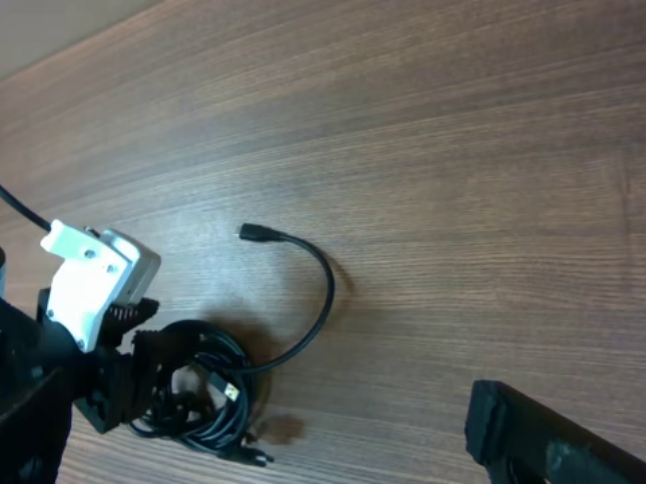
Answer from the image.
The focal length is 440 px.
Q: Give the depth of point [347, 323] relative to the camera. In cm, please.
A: 35.6 cm
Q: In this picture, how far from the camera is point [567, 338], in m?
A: 0.297 m
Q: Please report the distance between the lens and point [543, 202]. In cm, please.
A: 31.7 cm
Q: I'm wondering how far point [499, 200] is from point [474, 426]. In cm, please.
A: 25.6 cm
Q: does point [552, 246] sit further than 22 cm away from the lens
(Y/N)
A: Y
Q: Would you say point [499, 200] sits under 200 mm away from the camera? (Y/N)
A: N
